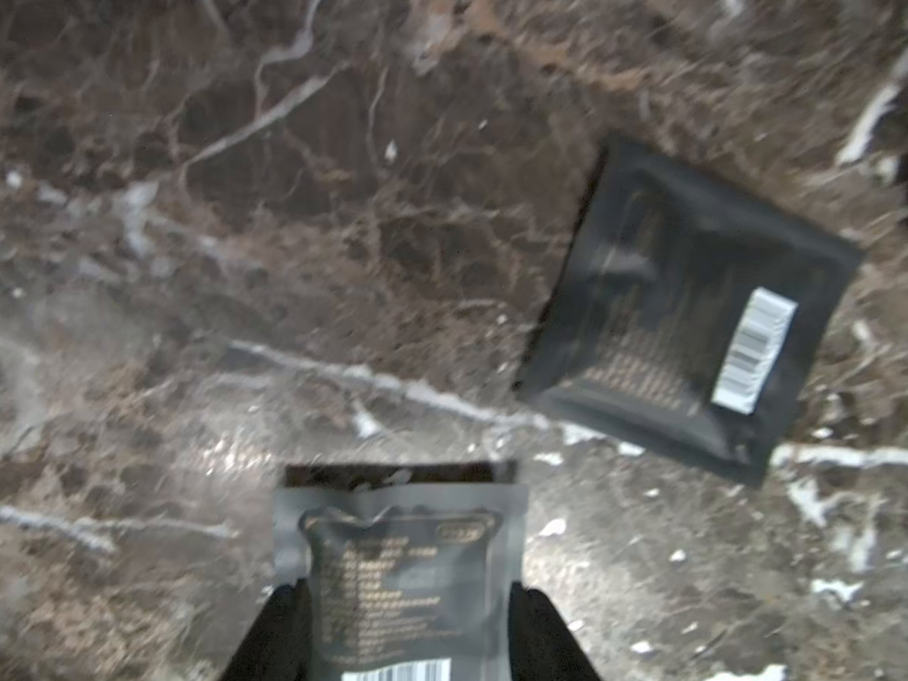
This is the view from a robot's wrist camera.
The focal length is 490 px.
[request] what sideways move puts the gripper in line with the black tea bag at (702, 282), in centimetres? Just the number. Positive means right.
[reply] +8.4
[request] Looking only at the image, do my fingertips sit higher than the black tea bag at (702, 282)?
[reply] no
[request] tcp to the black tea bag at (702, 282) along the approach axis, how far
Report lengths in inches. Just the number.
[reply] 3.0
